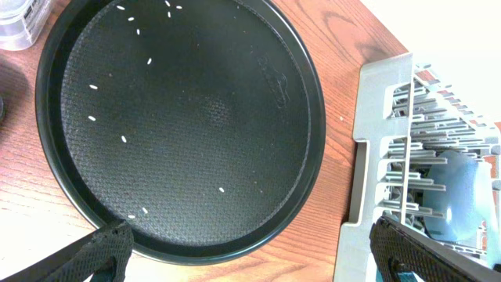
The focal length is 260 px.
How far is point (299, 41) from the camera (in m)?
0.384
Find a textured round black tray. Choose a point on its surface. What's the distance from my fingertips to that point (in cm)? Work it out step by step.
Where the fingertips would meet: at (249, 231), depth ≈ 9.5 cm
Textured round black tray: at (182, 114), depth ≈ 30.0 cm
Forward = object depth − fingertip depth = 30.0 − 9.5 = 20.5 cm
Right of the fingertips ≈ -8.2 cm
Down from the fingertips ≈ -6.6 cm
Straight-line distance = √(forward² + right² + down²) = √(20.5² + (-8.2)² + (-6.6)²) = 23.0 cm
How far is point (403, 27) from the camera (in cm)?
56.8
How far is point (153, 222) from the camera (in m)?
0.275
